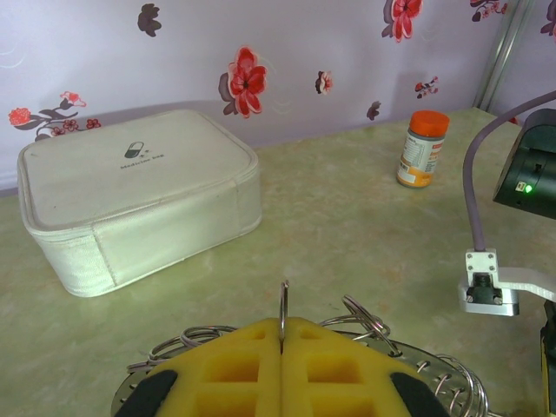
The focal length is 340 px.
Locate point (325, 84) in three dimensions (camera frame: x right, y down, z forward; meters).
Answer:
(0.091, -0.238, 0.657)

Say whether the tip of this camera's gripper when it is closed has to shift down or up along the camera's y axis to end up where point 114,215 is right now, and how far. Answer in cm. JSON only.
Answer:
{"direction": "up", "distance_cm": 2.2}

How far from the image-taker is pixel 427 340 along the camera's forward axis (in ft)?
1.071

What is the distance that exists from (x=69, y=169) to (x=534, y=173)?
0.449 metres

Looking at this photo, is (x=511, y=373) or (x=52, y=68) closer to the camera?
(x=511, y=373)

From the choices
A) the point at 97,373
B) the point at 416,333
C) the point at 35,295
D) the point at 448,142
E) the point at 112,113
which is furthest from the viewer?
the point at 448,142

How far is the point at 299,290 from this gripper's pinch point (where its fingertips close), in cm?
28.6

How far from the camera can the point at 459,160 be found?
0.608m

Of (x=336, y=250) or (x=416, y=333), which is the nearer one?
(x=416, y=333)

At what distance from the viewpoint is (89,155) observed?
1.379ft

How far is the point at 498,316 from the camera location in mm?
347

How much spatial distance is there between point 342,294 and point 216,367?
0.317m

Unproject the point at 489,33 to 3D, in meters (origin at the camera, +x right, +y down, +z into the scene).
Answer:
(0.463, -0.382, 0.739)

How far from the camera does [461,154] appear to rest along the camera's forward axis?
2.055ft

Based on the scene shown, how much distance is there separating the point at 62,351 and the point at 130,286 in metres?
0.086

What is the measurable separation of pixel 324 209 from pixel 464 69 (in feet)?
1.813

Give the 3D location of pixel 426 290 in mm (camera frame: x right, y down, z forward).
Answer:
(163, 91, 374)

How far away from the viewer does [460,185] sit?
1.777 feet

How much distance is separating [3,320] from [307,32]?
0.585m

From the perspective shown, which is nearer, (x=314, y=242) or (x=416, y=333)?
(x=416, y=333)

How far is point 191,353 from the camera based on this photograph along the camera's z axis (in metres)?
0.071

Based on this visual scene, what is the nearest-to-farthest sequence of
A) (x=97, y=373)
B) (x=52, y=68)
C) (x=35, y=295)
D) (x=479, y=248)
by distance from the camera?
(x=479, y=248) → (x=97, y=373) → (x=35, y=295) → (x=52, y=68)

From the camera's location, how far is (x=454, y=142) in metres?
0.662

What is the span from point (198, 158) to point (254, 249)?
0.132 meters

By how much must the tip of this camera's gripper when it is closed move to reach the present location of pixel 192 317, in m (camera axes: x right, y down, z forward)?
(-0.088, 0.081, 0.250)

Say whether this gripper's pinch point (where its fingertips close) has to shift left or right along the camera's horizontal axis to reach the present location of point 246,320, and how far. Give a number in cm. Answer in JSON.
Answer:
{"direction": "left", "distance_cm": 3.3}

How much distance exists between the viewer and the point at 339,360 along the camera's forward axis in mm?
71
